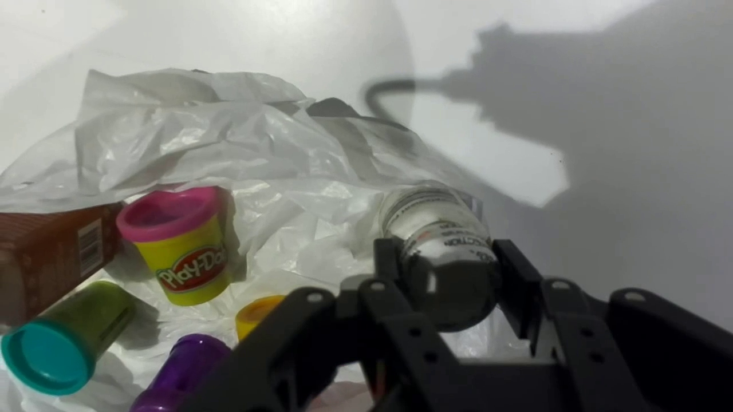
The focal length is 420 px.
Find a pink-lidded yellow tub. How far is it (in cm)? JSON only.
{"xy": [183, 246], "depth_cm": 21.4}
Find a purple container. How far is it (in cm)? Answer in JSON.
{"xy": [183, 372], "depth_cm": 26.3}
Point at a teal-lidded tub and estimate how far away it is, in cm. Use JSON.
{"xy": [66, 343], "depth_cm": 23.2}
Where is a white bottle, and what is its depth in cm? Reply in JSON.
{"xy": [441, 229], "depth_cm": 15.9}
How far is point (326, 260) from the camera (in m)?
0.25
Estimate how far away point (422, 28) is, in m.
0.20
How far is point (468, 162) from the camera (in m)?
0.22
